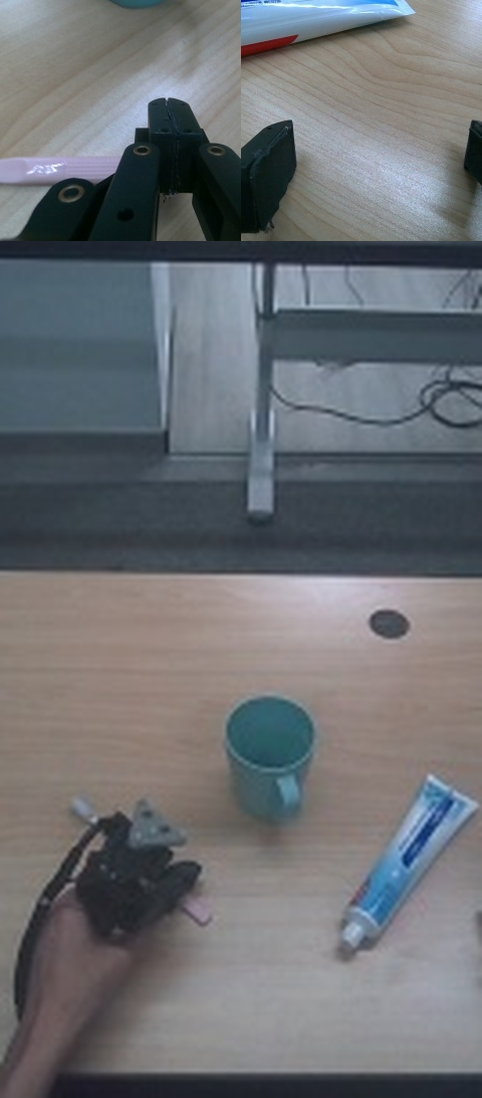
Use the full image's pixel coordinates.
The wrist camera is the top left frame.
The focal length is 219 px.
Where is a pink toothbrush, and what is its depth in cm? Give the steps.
Pixel: (34, 169)
Opposite edges: (30, 158), (30, 184)
Apparent size = 184 - 158 = 26 px
Real size ≈ 1.3 cm
Distance from the camera = focal length · real size / apparent size = 219 · 1.3 / 26 = 10.9 cm
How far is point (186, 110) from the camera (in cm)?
9.8
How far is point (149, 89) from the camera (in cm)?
12.9
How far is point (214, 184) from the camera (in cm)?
6.3
